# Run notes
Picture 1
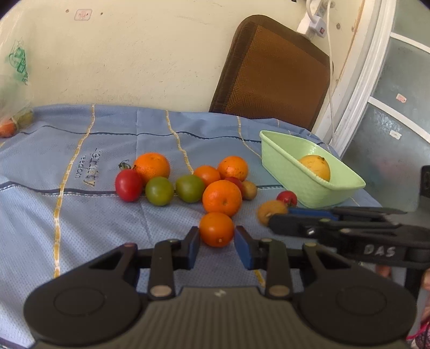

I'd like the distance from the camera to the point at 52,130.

226 mm.

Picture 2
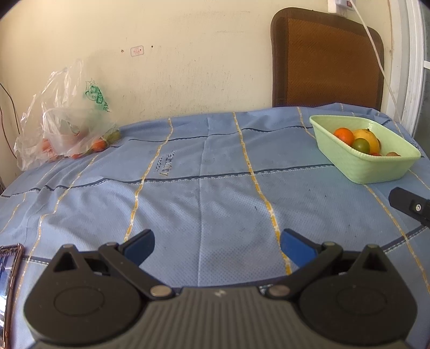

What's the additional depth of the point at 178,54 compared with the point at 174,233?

190 mm.

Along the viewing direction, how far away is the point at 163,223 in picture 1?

169 mm.

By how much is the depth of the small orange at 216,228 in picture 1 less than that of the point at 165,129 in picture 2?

302 mm.

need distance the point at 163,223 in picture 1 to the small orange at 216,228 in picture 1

51 mm.

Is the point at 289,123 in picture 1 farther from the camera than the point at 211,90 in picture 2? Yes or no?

Yes.

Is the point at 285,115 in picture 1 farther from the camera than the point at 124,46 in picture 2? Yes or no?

Yes.

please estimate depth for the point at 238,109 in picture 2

478 mm.

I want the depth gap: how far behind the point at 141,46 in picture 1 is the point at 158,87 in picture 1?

70 mm.

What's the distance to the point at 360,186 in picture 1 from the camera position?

265 mm.

